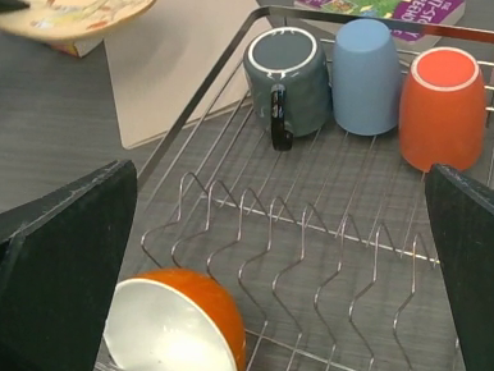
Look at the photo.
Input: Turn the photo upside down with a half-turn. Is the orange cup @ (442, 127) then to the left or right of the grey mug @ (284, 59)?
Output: left
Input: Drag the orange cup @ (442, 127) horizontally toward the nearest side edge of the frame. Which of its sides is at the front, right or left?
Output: right
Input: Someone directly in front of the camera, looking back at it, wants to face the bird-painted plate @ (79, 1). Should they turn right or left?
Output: right
